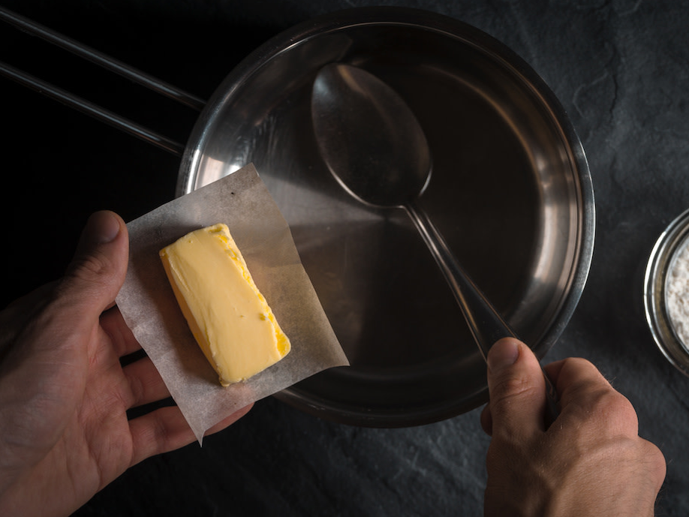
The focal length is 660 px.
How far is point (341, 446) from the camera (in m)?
0.391
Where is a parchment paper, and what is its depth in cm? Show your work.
Position in the image: (268, 278)
Edge pixels: (206, 186), (241, 404)
Size in the image = sqrt((241 - 206)^2 + (404 - 186)^2) = 221 px
True size: about 11.5 cm
Depth = focal length * true size / size in the image = 660 * 11.5 / 221 = 34.3 cm
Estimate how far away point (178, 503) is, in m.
0.390
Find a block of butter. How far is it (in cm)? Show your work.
Position in the image: (223, 305)
Edge pixels: (187, 235), (259, 371)
Size in the image = sqrt((259 - 187)^2 + (371 - 235)^2) = 154 px
True size: about 7.7 cm
Depth = focal length * true size / size in the image = 660 * 7.7 / 154 = 33.0 cm
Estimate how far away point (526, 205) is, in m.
0.378
